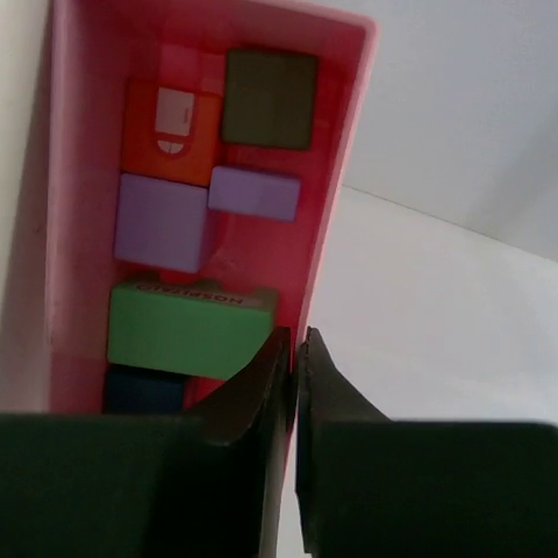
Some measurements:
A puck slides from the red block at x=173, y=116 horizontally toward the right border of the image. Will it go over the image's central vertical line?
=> yes
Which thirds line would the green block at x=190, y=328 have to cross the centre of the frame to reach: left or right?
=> right
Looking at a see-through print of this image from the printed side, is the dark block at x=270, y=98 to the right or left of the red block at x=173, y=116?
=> right
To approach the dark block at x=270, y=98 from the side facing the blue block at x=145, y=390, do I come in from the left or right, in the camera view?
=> left
